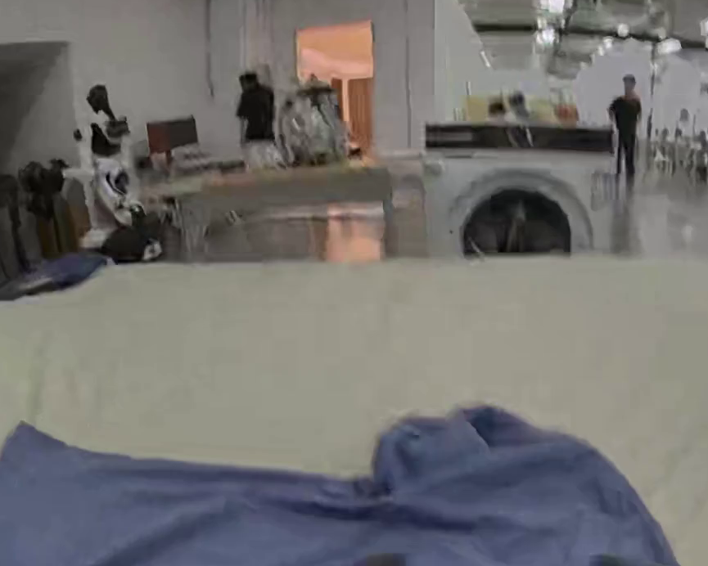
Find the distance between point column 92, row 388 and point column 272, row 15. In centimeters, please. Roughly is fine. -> approx. 707 centimeters
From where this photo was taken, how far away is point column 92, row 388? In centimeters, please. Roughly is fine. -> approx. 57 centimeters
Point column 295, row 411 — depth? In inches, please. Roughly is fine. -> approx. 18 inches
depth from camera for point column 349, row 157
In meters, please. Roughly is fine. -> approx. 1.52 meters
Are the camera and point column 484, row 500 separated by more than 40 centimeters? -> no
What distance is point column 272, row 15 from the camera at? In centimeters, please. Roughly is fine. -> approx. 629 centimeters
